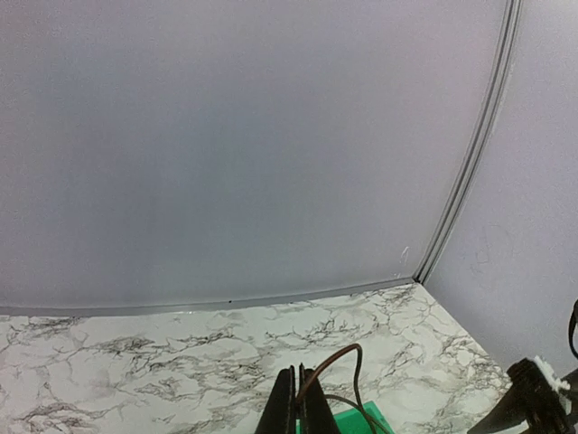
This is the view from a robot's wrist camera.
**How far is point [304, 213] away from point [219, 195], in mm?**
166 millimetres

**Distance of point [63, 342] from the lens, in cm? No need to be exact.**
39 centimetres

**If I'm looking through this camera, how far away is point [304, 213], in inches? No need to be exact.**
22 inches

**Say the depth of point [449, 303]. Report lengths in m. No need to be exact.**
0.75 metres

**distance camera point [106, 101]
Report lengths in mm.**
341 millimetres

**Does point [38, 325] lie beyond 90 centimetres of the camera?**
No

